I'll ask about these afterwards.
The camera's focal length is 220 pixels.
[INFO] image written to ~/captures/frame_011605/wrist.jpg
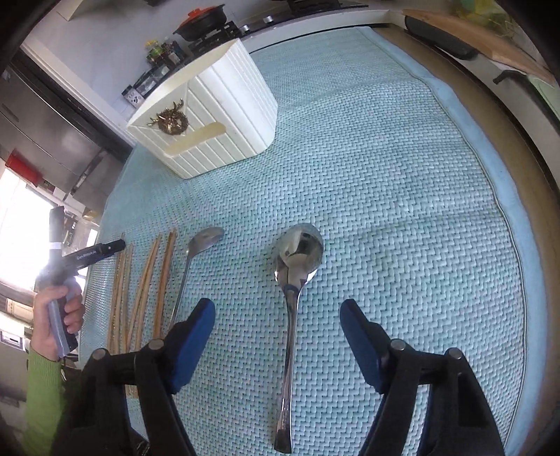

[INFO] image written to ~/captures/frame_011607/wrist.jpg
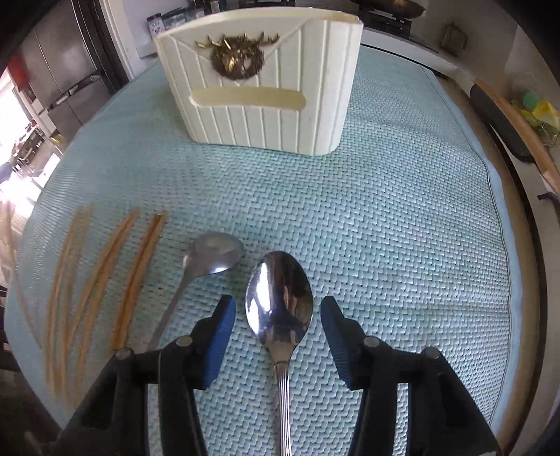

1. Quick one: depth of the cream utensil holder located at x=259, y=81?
roughly 121mm
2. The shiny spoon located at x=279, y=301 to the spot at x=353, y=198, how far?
roughly 104mm
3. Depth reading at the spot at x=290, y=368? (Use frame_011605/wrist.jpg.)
roughly 136mm
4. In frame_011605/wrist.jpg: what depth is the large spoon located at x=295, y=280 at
roughly 157mm
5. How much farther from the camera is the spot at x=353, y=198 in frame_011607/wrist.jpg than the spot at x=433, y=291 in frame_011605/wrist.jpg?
47mm
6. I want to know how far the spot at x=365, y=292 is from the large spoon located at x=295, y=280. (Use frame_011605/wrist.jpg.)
roughly 51mm
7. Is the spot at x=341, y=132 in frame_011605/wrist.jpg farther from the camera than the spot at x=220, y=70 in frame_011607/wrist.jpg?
yes
